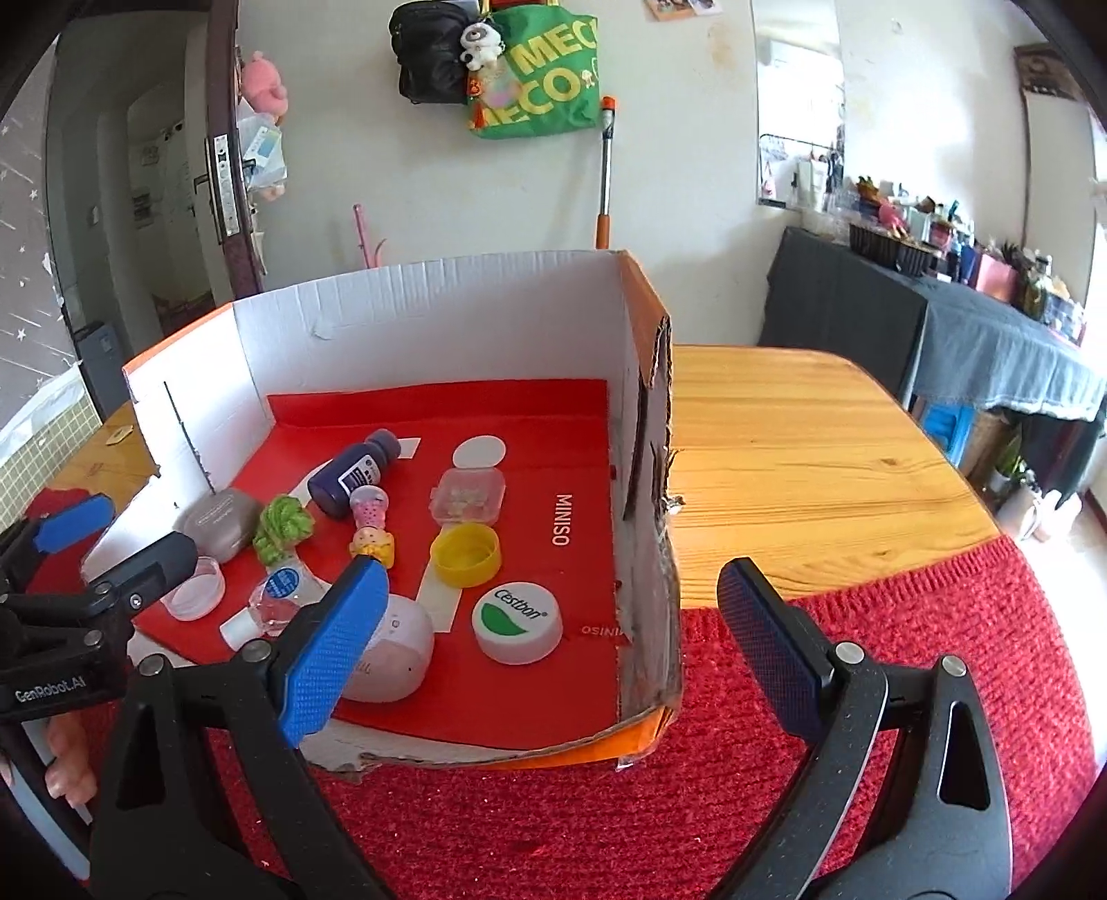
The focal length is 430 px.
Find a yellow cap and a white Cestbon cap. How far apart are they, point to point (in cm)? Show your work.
Yellow cap: at (465, 554), depth: about 18.0 cm
White Cestbon cap: at (517, 622), depth: about 13.8 cm
Difference across the image: about 2.9 cm
Depth difference = 18.0 - 13.8 = 4.2 cm
Straight-line distance = sqrt(difference across the image^2 + depth difference^2) = sqrt(2.9^2 + 4.2^2) = 5.1 cm
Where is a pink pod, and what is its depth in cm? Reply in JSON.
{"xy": [391, 651], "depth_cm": 12.1}
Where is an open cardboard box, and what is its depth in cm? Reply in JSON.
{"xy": [443, 298], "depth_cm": 24.1}
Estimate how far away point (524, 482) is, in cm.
22.9
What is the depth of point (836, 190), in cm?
84.2
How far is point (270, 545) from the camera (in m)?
0.177
